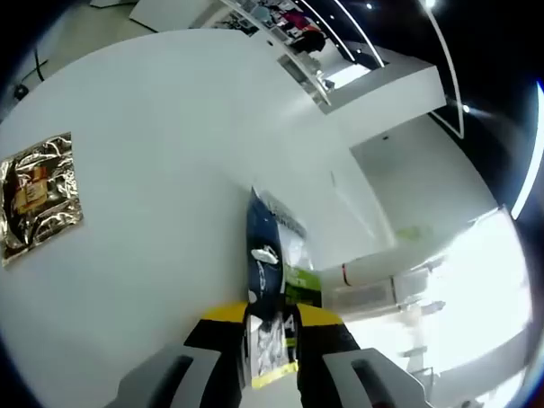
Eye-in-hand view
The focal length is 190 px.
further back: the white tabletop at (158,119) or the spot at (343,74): spot at (343,74)
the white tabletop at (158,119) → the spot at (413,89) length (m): 3.0
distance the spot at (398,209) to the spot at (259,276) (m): 2.8
